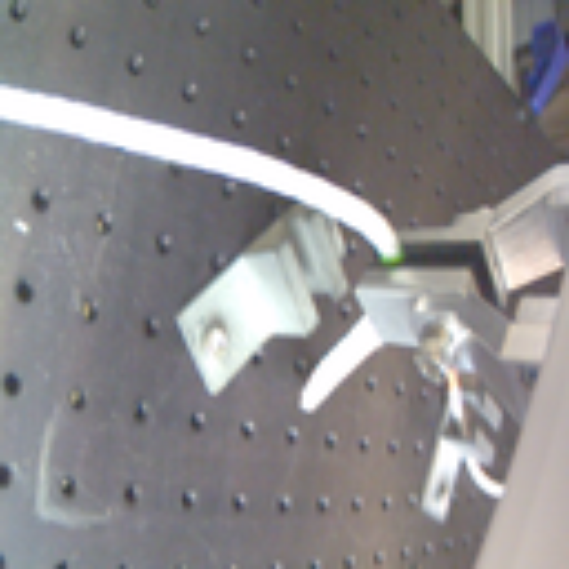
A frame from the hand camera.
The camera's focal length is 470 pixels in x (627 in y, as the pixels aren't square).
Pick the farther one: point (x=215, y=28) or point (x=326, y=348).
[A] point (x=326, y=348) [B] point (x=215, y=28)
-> A
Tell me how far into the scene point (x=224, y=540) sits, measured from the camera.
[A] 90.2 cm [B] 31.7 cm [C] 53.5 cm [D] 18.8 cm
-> D
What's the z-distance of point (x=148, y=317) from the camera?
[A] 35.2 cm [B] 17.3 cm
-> B
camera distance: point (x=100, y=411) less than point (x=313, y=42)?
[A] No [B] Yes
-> B
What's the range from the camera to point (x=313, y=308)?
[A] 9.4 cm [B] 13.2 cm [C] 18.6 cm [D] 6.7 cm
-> C
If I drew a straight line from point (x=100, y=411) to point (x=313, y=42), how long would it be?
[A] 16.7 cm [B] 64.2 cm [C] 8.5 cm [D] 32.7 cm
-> A
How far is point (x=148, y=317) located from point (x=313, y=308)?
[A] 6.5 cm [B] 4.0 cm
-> A
